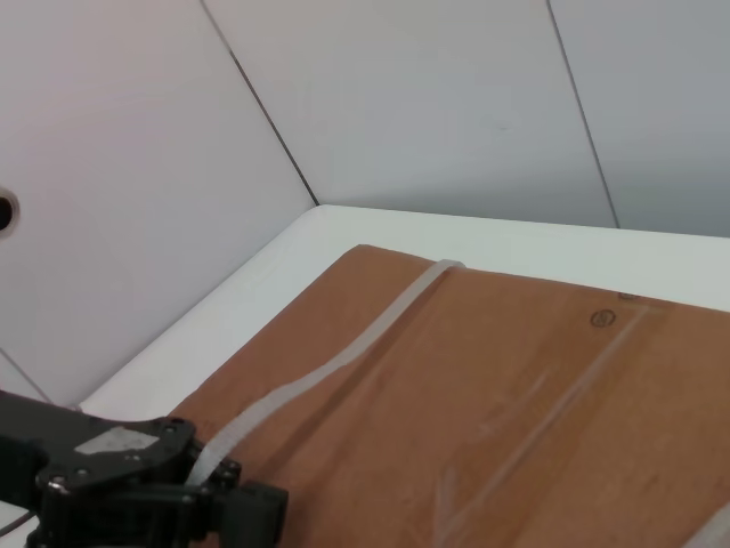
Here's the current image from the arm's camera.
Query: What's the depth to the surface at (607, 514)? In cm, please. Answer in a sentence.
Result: The depth of the surface at (607, 514) is 23.2 cm.
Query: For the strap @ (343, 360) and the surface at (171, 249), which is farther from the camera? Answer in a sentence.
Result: Ranking the strap @ (343, 360) and the surface at (171, 249) by depth, the farther comes out as the surface at (171, 249).
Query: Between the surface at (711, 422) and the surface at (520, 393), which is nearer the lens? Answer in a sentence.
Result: Of the surface at (520, 393) and the surface at (711, 422), the one in front from the camera's view is the surface at (711, 422).
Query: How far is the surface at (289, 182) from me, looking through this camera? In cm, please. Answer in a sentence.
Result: The surface at (289, 182) sits 99.9 cm from the camera.
